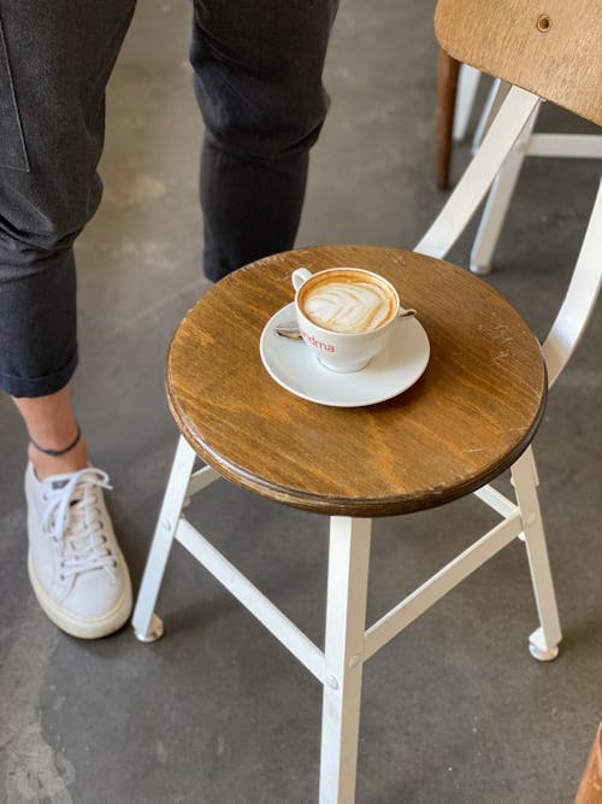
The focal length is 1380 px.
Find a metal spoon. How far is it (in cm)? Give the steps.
Position in the image: (296, 333)
Edge pixels: (276, 332), (415, 312)
Span in pixels = √((415 - 276)² + (332 - 312)²) = 140 px
True span ≈ 13.0 cm
Depth = focal length · true span / span in pixels = 1380 · 13.0 / 140 = 128.1 cm
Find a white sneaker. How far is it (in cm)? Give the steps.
Position in the image: (76, 553)
Edge pixels: (57, 475), (95, 637)
Span in pixels = √((95 - 57)² + (637 - 475)²) = 166 px
True span ≈ 19.7 cm
Depth = focal length · true span / span in pixels = 1380 · 19.7 / 166 = 163.8 cm
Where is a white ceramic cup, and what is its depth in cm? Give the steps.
Position in the image: (342, 341)
Edge pixels: (295, 270), (371, 358)
Span in pixels = √((371 - 295)² + (358 - 270)²) = 116 px
True span ≈ 10.2 cm
Depth = focal length · true span / span in pixels = 1380 · 10.2 / 116 = 121.3 cm
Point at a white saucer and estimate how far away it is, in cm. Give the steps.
Position in the image: (350, 383)
Edge pixels: (263, 362), (425, 368)
Span in pixels = √((425 - 263)² + (368 - 362)²) = 162 px
True span ≈ 14.6 cm
Depth = focal length · true span / span in pixels = 1380 · 14.6 / 162 = 124.4 cm
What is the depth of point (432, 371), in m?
1.263
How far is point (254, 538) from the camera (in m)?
1.722
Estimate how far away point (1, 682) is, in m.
1.573
